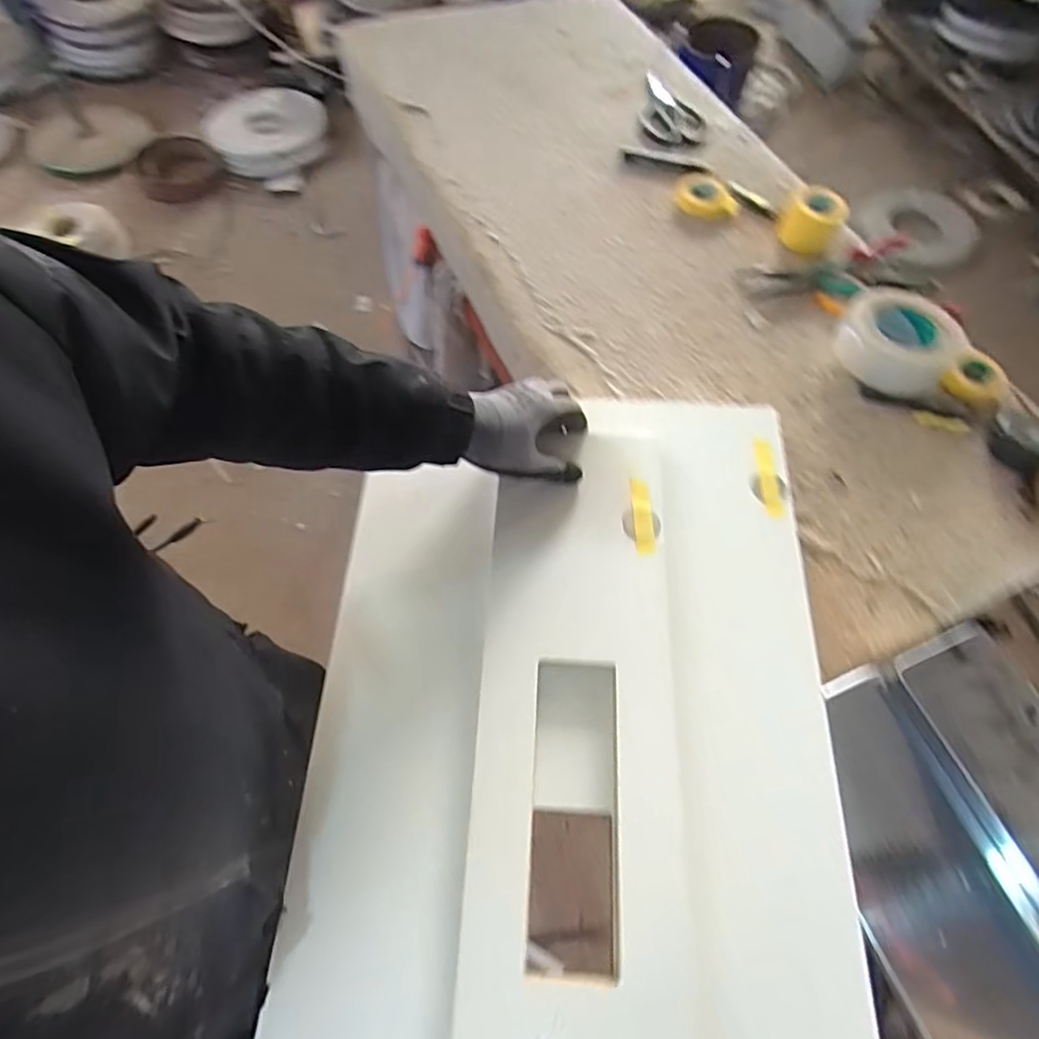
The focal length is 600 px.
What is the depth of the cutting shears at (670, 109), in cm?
91.5
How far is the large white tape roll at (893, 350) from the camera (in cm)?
68.6
